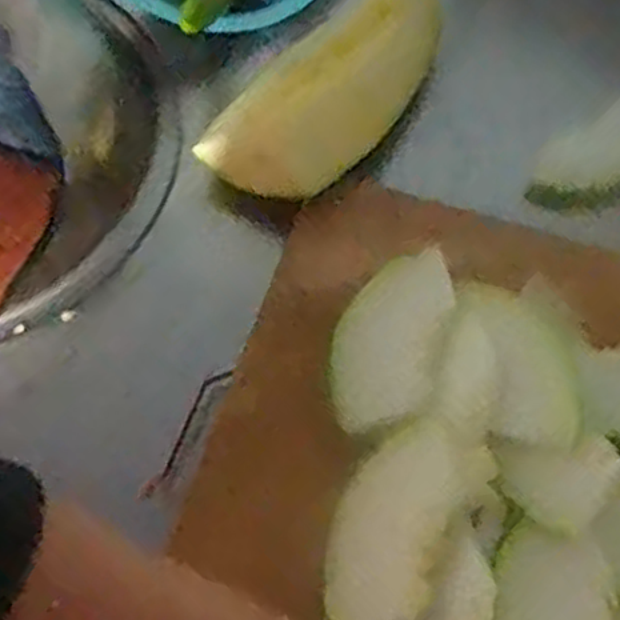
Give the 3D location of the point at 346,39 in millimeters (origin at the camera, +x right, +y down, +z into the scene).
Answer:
(26, -198, 634)

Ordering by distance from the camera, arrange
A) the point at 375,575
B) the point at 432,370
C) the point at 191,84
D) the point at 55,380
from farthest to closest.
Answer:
the point at 191,84 → the point at 55,380 → the point at 432,370 → the point at 375,575

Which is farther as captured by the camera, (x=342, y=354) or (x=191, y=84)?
(x=191, y=84)

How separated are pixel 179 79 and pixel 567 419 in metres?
0.40

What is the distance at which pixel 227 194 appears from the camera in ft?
2.14

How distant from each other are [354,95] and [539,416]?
262 millimetres

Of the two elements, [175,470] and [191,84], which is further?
[191,84]

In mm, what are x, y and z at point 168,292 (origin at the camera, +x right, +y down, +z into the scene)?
(-101, -13, 628)

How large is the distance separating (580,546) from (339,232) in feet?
0.83

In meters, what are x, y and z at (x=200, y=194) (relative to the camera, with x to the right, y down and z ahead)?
(-0.083, -0.088, 0.659)

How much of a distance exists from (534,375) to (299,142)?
224 mm

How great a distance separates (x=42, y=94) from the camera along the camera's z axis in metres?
0.61

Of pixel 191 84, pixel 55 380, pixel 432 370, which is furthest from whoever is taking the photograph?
pixel 191 84

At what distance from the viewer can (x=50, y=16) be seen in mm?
651

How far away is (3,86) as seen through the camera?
586mm

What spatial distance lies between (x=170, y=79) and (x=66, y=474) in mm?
318

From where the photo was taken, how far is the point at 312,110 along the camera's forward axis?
24.15 inches

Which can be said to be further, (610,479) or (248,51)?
(248,51)

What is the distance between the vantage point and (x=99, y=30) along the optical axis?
676mm

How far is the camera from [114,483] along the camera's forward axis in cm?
57.4

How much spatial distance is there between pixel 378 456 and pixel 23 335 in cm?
26.4

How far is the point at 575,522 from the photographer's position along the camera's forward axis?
50.0 centimetres

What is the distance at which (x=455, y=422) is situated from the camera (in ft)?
1.76
